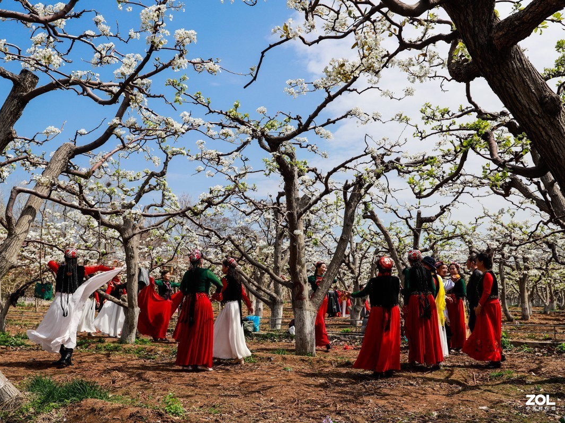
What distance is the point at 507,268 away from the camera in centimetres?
3378

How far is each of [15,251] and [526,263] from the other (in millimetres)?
21983

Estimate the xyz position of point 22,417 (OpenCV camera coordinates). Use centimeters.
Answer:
(-265, 210, 471)

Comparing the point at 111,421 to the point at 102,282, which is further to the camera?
the point at 102,282

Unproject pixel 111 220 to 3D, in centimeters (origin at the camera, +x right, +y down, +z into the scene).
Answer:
(-356, 19, 963)

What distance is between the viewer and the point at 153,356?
9300 millimetres

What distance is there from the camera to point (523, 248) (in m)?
19.1

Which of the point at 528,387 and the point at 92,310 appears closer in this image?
the point at 528,387

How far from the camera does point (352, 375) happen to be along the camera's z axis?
740cm

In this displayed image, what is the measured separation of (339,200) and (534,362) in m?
5.47

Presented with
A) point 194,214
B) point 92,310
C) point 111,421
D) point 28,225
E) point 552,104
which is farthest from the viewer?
point 92,310

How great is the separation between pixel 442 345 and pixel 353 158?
157 inches

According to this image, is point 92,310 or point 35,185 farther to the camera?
point 92,310

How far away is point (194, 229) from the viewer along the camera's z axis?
18421mm

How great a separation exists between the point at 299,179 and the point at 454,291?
14.1 ft

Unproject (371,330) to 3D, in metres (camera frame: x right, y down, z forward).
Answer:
(1.42, 1.89, 7.28)

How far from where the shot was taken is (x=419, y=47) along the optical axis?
467 cm

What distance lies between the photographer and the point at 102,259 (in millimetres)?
12778

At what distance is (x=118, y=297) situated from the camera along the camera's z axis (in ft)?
46.0

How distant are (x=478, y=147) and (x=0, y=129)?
5961mm

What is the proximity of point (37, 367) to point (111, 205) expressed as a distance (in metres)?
3.00

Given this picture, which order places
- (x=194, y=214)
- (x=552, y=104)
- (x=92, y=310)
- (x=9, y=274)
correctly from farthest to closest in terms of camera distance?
(x=9, y=274) > (x=92, y=310) > (x=194, y=214) > (x=552, y=104)

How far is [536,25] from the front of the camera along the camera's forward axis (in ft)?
10.6
